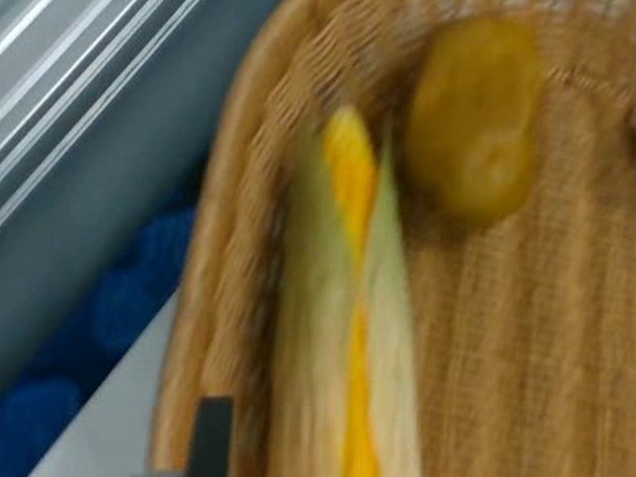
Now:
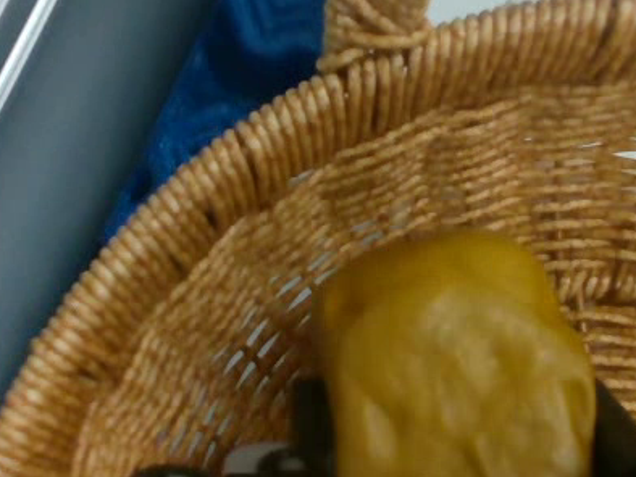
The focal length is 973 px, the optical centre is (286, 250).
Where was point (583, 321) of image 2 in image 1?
[559, 88]
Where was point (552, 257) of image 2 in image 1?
[548, 45]
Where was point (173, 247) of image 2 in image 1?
out of view
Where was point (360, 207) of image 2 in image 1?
out of view
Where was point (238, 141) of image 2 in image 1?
out of view
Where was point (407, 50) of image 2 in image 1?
out of view
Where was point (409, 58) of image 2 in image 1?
out of view
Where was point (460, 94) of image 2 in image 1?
out of view
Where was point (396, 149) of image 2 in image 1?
out of view
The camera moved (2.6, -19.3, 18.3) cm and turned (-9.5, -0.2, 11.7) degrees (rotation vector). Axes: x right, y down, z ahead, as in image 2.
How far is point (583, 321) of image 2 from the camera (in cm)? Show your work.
Same point in image 1: (559, 88)
Lens distortion: small
Without the rotation = (559, 88) rotated by (9.5, 0.2, -11.7) degrees = (518, -139)
Parallax in y = -139 − 321 = -460 px
Pixels from centre = -139 − 250 = -389 px
Depth = (focal length × move down − pixels from centre × move ahead) ÷ parallax = (973 × (-19.3) − (-389) × 18.3) ÷ (-460) = (-18778.9 − (-7118.7)) ÷ (-460) = -11660.2 ÷ (-460) = 25.3 cm
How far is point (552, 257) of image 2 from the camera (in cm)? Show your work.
Same point in image 1: (548, 45)
Lens distortion: small
Without the rotation = (548, 45) rotated by (9.5, 0.2, -11.7) degrees = (500, -184)
Parallax in y = -184 − 257 = -441 px
Pixels from centre = -184 − 250 = -434 px
Depth = (focal length × move down − pixels from centre × move ahead) ÷ parallax = (973 × (-19.3) − (-434) × 18.3) ÷ (-441) = (-18778.9 − (-7942.2)) ÷ (-441) = -10836.7 ÷ (-441) = 24.6 cm
